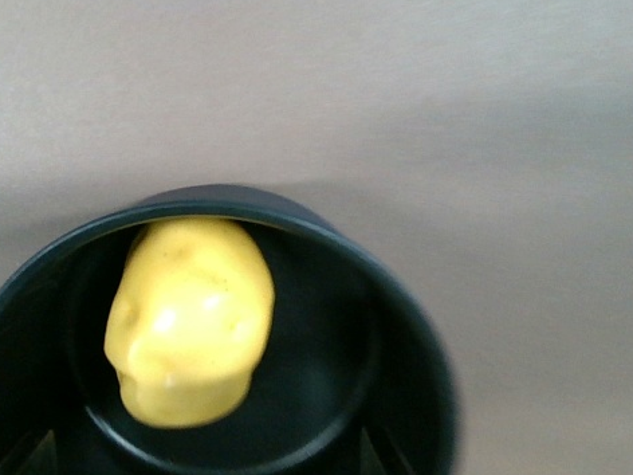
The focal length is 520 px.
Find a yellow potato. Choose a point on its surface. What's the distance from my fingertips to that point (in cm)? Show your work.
Where the fingertips would meet: at (209, 436), depth ≈ 16.4 cm
Yellow potato: at (191, 315), depth ≈ 18.6 cm
Forward = object depth - fingertip depth = 18.6 - 16.4 = 2.2 cm
Right of the fingertips ≈ -0.8 cm
Down from the fingertips ≈ -3.5 cm
Straight-line distance = sqrt(forward^2 + right^2 + down^2) = sqrt(2.2^2 + (-0.8)^2 + (-3.5)^2) = 4.2 cm
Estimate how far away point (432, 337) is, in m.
0.160
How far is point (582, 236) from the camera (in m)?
0.244
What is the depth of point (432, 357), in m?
0.161
